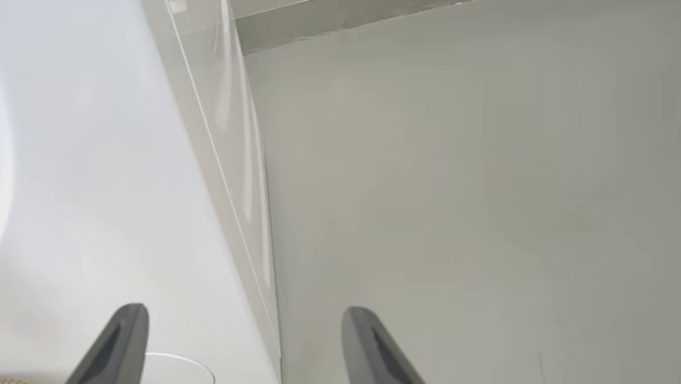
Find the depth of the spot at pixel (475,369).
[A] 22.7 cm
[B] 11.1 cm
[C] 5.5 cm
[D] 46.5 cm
[D] 46.5 cm
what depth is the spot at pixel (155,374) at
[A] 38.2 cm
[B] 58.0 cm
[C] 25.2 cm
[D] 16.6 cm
[A] 38.2 cm
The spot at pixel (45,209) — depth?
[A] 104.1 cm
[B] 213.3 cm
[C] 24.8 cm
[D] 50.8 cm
[C] 24.8 cm
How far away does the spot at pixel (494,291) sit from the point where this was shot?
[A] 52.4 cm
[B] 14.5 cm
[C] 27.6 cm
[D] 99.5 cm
[A] 52.4 cm
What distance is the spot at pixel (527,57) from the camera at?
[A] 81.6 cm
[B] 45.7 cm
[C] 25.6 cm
[A] 81.6 cm
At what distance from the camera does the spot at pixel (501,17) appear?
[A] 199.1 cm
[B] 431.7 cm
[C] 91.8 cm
[C] 91.8 cm
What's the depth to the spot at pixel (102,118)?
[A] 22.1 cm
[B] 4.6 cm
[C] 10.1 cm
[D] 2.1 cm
[A] 22.1 cm
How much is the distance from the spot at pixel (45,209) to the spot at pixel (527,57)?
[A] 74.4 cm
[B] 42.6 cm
[A] 74.4 cm
